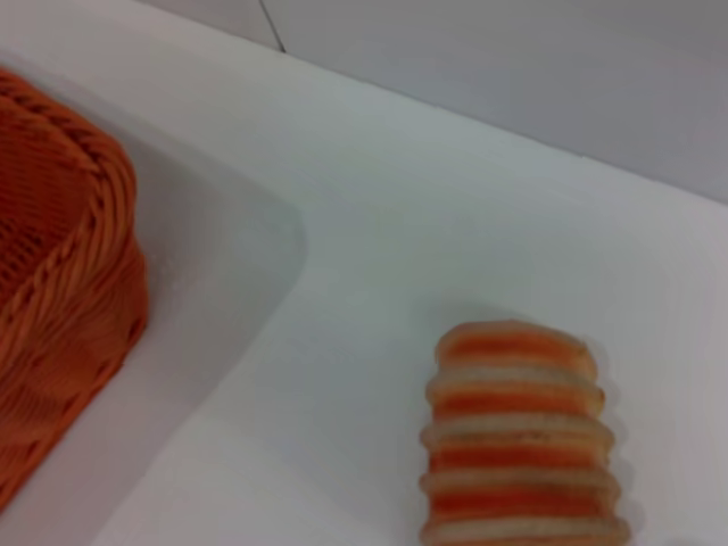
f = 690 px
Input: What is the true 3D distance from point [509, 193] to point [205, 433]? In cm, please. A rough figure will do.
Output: 19 centimetres.
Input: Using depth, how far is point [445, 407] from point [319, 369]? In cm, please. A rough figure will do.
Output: 8 centimetres.
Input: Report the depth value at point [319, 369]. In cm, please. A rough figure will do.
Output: 33 centimetres.
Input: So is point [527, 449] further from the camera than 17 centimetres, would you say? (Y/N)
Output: Y.
